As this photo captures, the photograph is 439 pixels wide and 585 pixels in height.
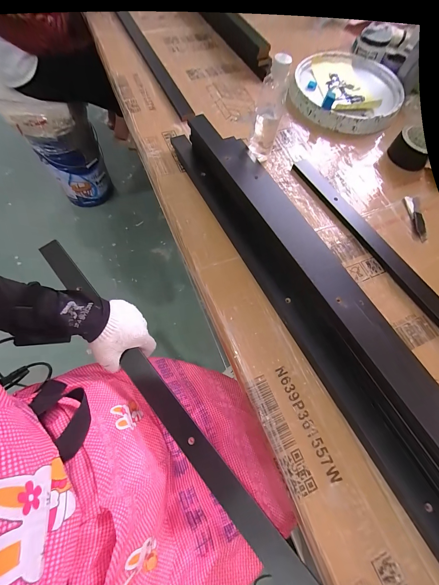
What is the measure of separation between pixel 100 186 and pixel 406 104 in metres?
1.14

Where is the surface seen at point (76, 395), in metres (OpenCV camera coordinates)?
(-0.186, 0.134, 0.323)

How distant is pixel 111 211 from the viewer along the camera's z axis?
1.20 meters

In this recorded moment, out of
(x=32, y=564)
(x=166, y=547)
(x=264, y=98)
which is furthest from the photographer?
(x=264, y=98)

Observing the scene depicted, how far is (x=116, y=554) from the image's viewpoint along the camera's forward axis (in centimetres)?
24.7

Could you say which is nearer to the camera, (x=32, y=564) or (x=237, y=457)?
(x=32, y=564)

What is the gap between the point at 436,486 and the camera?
12.23 inches

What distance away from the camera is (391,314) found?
0.44 meters

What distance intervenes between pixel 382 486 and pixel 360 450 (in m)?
0.05

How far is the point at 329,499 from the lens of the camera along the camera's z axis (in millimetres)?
330

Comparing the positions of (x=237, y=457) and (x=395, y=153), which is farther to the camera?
(x=395, y=153)

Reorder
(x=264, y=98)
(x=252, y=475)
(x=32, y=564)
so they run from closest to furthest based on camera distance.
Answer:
(x=32, y=564) → (x=252, y=475) → (x=264, y=98)

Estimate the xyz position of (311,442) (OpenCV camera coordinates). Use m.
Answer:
(0.132, 0.214, 0.355)

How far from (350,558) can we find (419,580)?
0.278 ft

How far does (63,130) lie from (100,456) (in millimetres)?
968

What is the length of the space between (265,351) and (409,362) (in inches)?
8.85

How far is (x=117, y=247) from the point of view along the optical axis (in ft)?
4.03

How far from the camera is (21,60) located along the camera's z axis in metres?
0.61

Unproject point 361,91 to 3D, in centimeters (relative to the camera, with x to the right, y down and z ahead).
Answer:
(35.0, -49.7, 61.1)

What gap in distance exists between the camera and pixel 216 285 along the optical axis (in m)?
0.45

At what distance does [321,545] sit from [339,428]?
13.8cm

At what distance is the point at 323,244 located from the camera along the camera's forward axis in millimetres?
480

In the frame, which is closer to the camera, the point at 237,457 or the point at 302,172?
the point at 237,457
